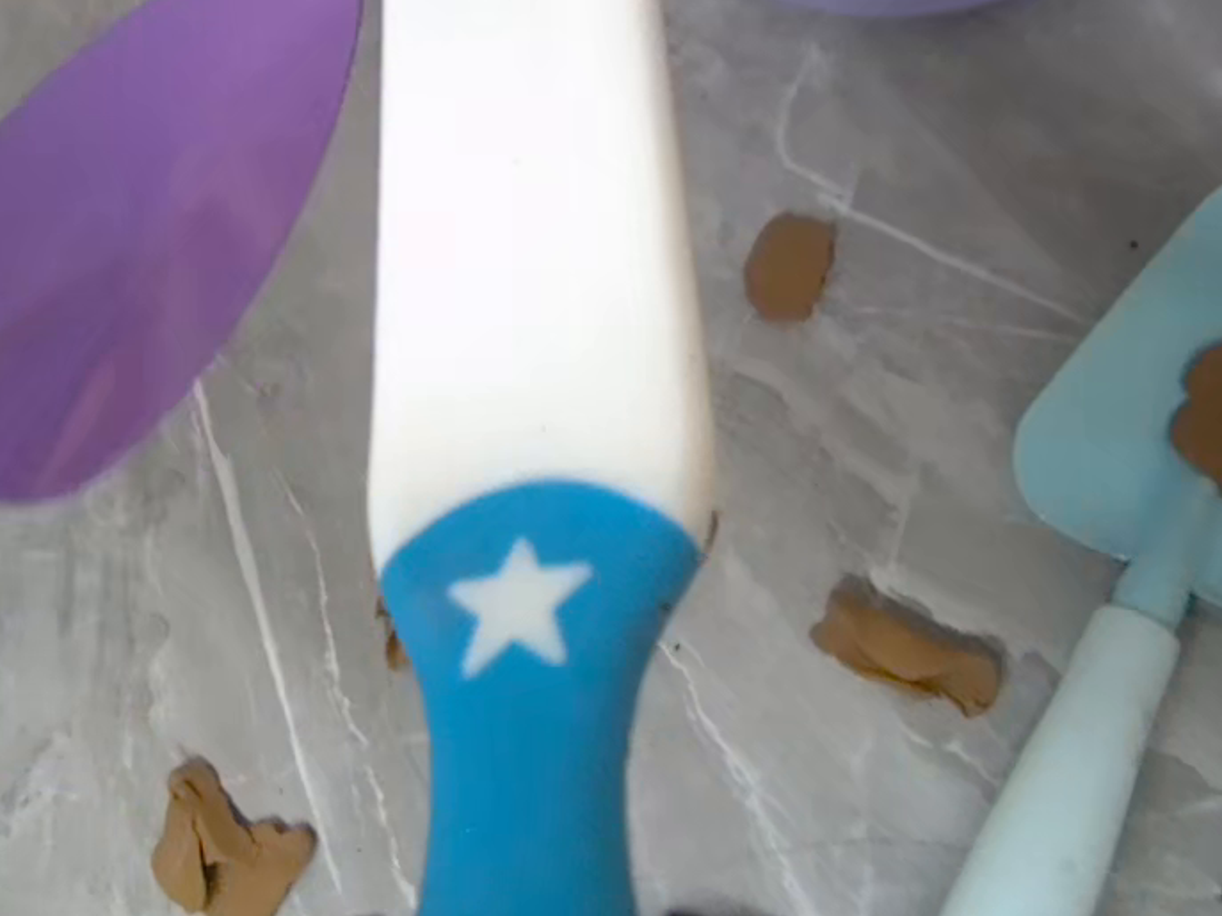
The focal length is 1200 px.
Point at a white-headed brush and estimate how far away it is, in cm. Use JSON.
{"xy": [532, 203], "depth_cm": 12.7}
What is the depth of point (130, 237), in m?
0.186
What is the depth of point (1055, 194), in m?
0.304
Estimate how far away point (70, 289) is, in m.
0.187
